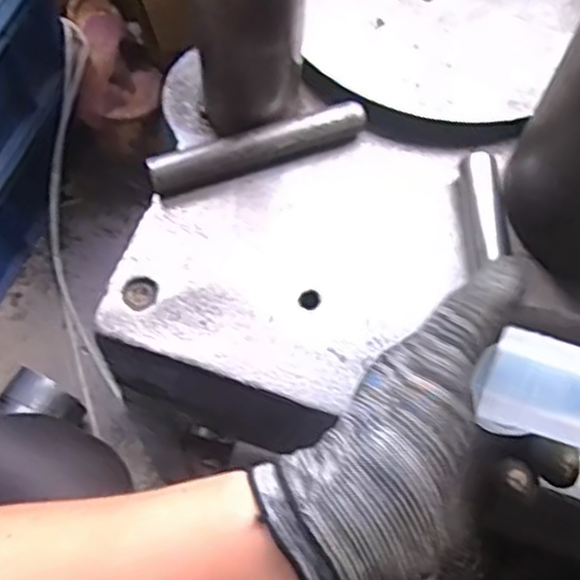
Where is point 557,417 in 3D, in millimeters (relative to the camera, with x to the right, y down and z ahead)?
(113, 54, 316)

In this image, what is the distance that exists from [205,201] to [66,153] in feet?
1.66

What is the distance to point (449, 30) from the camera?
533 millimetres

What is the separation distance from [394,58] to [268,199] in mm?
129

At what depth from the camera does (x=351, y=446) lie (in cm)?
28.5

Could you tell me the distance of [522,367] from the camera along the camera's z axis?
1.033 feet

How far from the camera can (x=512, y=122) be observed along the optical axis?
501 millimetres

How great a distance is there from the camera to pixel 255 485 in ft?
0.96

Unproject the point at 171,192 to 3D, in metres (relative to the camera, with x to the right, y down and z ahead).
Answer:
(-0.075, -0.061, 0.482)

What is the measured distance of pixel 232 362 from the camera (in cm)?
43.7

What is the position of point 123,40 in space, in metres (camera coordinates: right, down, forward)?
(-0.197, -0.293, 0.908)

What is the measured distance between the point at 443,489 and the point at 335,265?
0.686 ft

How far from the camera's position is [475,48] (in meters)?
0.53

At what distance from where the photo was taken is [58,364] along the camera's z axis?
94.7 cm

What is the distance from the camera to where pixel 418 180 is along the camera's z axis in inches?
19.89
